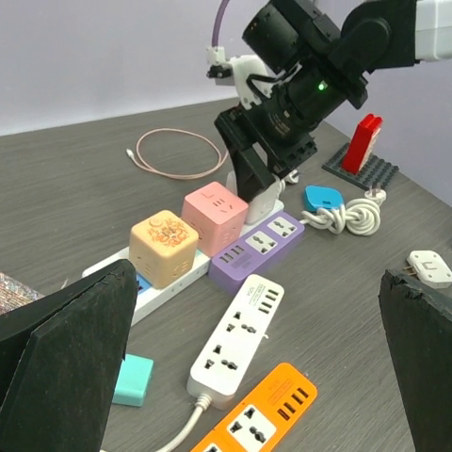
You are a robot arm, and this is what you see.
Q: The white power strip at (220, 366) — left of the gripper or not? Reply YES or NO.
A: YES
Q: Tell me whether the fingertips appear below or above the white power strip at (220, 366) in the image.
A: The fingertips appear above the white power strip at (220, 366) in the image.
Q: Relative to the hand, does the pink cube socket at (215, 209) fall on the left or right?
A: Should be left.
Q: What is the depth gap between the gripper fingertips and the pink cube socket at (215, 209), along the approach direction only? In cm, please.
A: About 25 centimeters along the axis.
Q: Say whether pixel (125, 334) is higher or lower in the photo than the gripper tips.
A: In the photo, pixel (125, 334) appears lower than the gripper tips.
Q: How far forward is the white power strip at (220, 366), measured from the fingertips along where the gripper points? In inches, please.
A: Estimated 3 inches.
